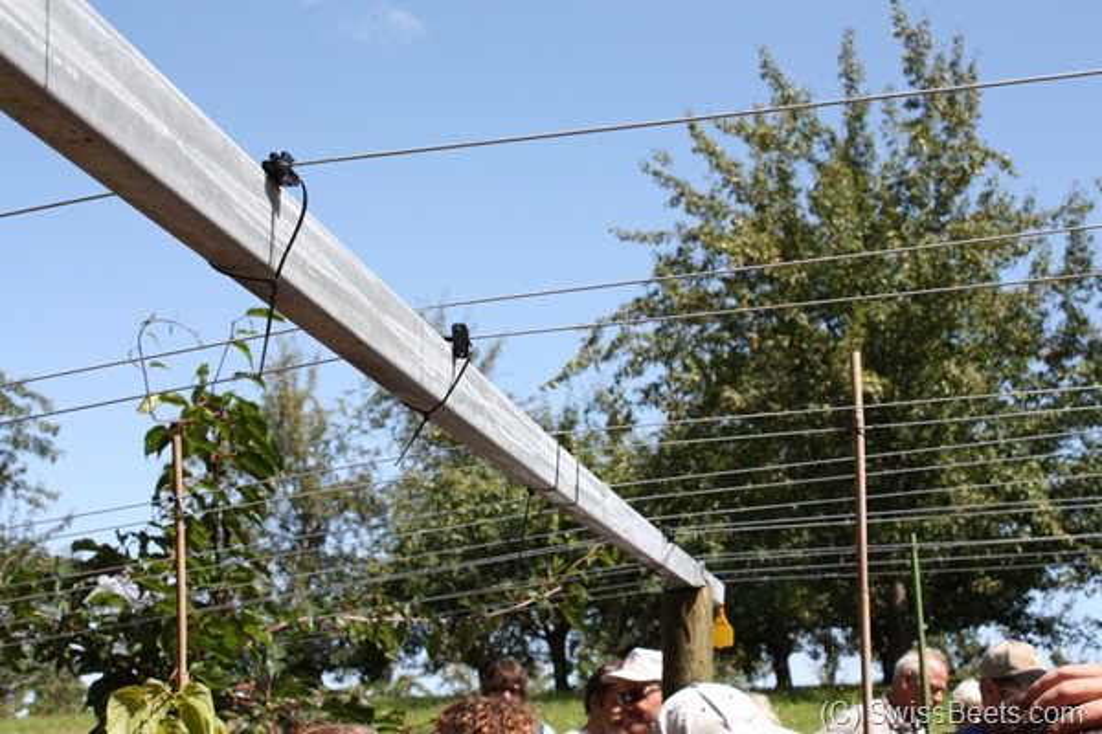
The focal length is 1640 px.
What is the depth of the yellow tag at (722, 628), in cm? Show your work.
Endpoints: (721, 606), (721, 650)
Physical span ≈ 20.2 cm
Apparent span = 650 - 606 = 44 px
Distance from the camera = focal length · physical span / apparent span = 1640 · 20.2 / 44 = 752.9 cm
